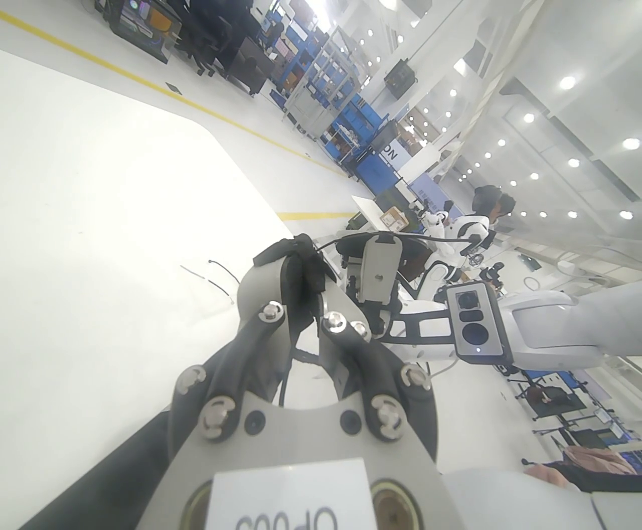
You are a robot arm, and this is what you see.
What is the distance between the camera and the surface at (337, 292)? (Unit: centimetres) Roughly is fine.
11 cm
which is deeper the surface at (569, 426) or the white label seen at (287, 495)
The surface at (569, 426)
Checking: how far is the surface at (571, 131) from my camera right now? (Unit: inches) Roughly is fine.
166 in
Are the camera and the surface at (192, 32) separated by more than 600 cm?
No
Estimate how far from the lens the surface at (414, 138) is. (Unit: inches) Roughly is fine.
224 in
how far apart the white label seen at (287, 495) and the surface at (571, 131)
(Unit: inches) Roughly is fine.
274 in
